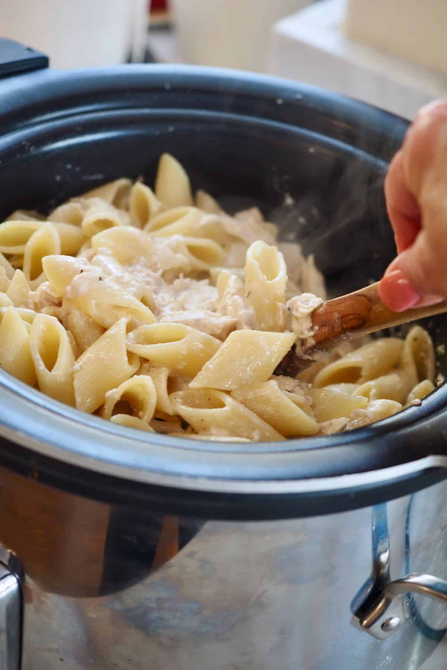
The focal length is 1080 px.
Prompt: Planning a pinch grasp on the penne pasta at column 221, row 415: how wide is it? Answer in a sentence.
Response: That'd be about 17 millimeters.

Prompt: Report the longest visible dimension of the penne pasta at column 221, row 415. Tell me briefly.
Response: Roughly 49 millimeters at its longest.

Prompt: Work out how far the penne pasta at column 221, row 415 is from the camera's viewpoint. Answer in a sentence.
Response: Its depth is about 439 millimeters.

